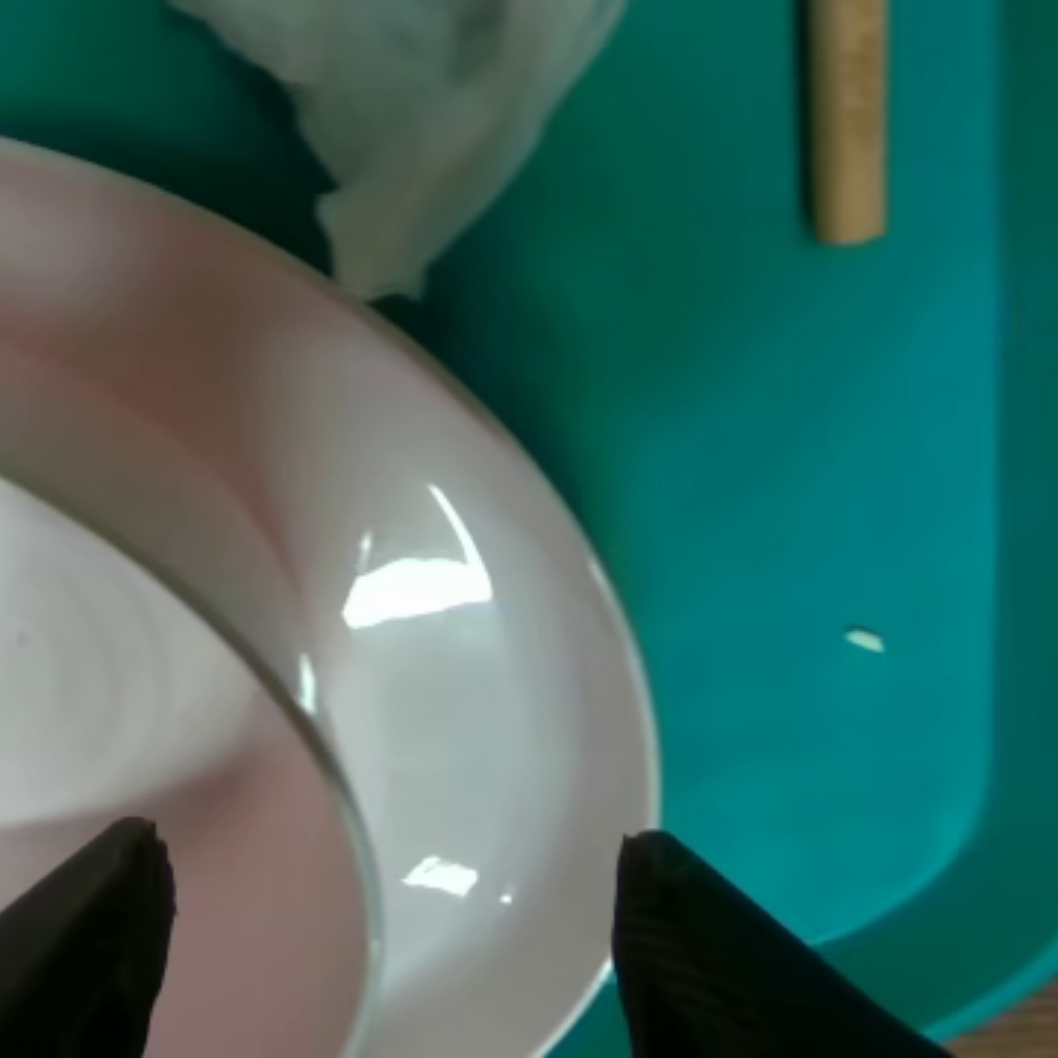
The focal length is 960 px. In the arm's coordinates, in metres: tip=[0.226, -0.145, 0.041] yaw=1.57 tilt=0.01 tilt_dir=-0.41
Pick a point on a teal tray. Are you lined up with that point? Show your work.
Teal tray: pixel (868, 439)
Spot straight below the gripper: (390, 684)
Offset right in the image ≈ 0.062 m
Offset up in the image ≈ 0.029 m
Image right, in the arm's axes = (cos(yaw), sin(yaw)) = (cos(1.57), sin(1.57)) = (0.001, 1.000)
Image up, in the arm's axes = (-sin(yaw), cos(yaw)) = (-1.000, 0.001)
Move = offset right × image right + offset up × image up = 0.062 × (0.001, 1.000) + 0.029 × (-1.000, 0.001) = (-0.029, 0.062) m
Goal = tip + move = (0.226, -0.145) + (-0.029, 0.062) = (0.197, -0.083) m
Length of the move = √((-0.029)² + 0.062²) = 0.068 m
Lined up (within 0.02 m)? 0.068 ≥ 0.02, so no
